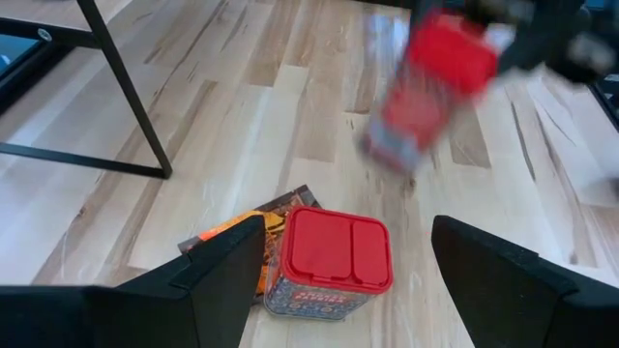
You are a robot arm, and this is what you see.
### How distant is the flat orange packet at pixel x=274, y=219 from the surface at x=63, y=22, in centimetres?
My estimate is 19.8 centimetres.

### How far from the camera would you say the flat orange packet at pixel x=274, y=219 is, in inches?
Roughly 10.9 inches.

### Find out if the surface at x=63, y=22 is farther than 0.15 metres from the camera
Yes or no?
Yes

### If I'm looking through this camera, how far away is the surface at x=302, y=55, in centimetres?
Its depth is about 44.9 centimetres.

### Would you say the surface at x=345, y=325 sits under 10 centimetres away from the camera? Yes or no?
No

